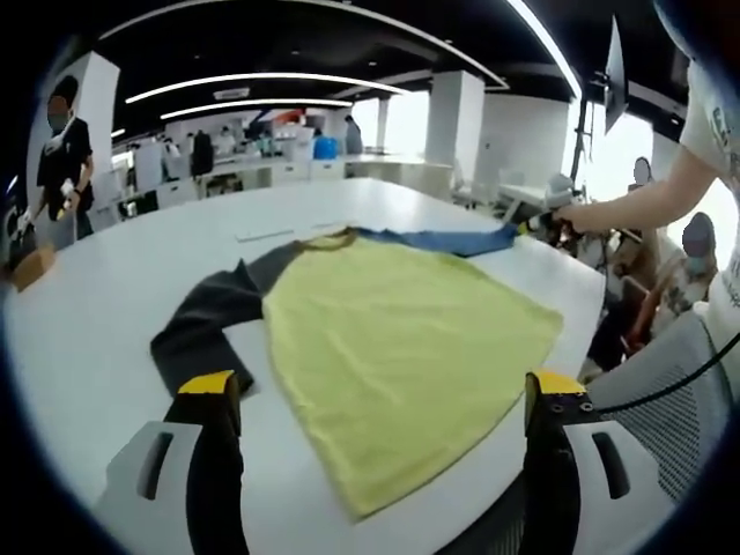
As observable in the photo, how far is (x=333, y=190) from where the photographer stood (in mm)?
918

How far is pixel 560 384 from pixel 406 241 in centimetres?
43.4

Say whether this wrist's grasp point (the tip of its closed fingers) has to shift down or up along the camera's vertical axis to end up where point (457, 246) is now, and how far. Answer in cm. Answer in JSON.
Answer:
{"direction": "up", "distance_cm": 10.6}

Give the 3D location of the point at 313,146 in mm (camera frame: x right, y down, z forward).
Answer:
(-695, -1325, 2254)

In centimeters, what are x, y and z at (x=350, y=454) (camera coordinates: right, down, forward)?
(-2.2, 13.6, 14.6)

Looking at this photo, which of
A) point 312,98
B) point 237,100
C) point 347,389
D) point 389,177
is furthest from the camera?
point 312,98

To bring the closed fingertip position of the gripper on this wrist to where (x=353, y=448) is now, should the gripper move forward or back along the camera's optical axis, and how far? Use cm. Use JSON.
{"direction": "forward", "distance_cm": 2.6}

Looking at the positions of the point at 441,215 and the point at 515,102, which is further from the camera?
the point at 515,102

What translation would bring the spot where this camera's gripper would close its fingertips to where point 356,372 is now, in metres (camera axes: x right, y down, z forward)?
(-0.020, 0.043, 0.093)

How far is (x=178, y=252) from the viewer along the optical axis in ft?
1.318

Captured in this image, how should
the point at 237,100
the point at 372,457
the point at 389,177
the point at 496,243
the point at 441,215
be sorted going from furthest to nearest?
the point at 237,100 → the point at 389,177 → the point at 441,215 → the point at 496,243 → the point at 372,457

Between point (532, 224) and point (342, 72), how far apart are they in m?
5.296

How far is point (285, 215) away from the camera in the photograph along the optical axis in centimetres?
61.6

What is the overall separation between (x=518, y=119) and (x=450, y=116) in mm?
1391

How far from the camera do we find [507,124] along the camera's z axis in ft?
11.631

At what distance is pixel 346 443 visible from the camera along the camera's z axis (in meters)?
0.154

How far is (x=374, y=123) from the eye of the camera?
17.314 ft

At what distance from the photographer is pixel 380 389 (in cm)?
20.3

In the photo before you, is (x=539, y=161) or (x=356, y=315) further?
(x=539, y=161)

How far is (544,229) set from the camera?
445 mm

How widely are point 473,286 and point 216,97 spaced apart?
623.7cm

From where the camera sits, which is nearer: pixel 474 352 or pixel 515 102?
pixel 474 352

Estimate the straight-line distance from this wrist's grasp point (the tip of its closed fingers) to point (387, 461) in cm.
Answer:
9.1

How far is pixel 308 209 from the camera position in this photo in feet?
2.181

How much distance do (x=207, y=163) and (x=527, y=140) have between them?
4.780m

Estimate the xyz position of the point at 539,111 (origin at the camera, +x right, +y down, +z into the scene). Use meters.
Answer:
(2.839, -2.889, 2.972)

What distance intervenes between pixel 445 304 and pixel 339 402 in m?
0.196
